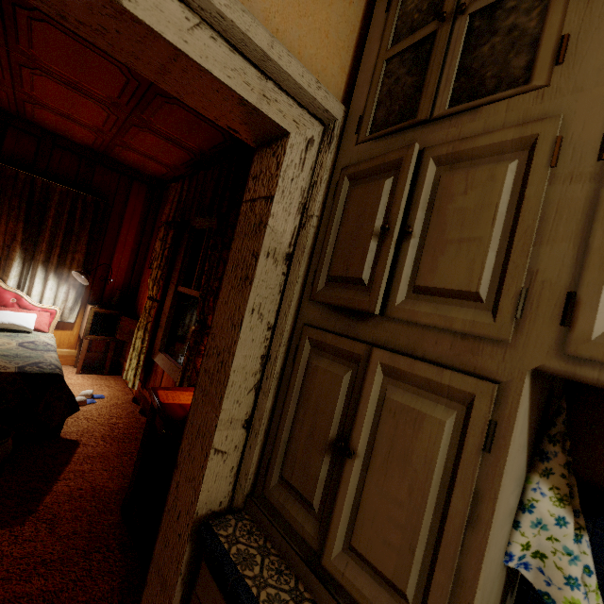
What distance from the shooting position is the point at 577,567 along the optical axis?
2.11 ft

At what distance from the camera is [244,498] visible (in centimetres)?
107

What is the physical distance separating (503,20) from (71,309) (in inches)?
195

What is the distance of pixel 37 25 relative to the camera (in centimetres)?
197

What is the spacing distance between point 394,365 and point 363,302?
0.19 metres

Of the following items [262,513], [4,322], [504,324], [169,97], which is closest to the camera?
[504,324]

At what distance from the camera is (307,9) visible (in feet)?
3.28

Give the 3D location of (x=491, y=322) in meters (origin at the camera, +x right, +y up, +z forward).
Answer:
(0.40, -0.04, 0.63)

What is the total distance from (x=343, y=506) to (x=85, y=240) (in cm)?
457

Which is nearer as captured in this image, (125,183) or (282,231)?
(282,231)

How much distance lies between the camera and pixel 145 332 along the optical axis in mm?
3430

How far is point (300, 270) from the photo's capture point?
3.57 feet

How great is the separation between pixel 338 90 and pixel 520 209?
849 millimetres

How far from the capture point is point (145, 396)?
11.3 feet

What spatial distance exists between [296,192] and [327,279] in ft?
1.11

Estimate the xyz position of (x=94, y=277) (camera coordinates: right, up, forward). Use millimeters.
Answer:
(-2921, 339, 4258)

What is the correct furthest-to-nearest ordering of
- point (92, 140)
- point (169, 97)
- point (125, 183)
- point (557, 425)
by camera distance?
point (125, 183) → point (92, 140) → point (169, 97) → point (557, 425)

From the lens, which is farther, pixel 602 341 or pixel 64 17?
pixel 64 17

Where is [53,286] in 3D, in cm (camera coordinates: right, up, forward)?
(-321, 20, 390)

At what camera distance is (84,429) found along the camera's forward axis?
9.05 ft

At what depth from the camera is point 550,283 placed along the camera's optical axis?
58 cm

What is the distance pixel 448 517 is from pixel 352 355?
1.36 ft
